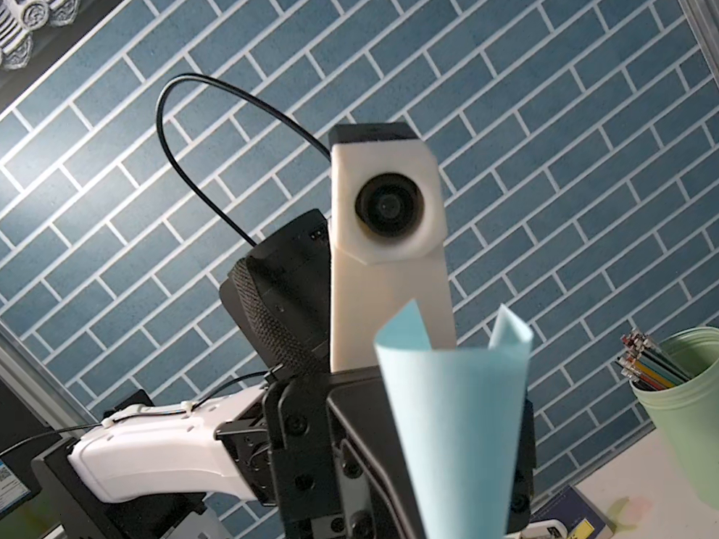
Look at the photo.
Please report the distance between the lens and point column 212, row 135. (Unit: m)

0.709

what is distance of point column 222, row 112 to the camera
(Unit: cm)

70.5

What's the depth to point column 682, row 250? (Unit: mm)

656

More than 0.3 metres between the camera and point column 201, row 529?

Yep.

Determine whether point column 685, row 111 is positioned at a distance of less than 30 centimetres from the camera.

Nope.

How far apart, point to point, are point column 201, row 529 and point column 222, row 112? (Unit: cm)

47.3

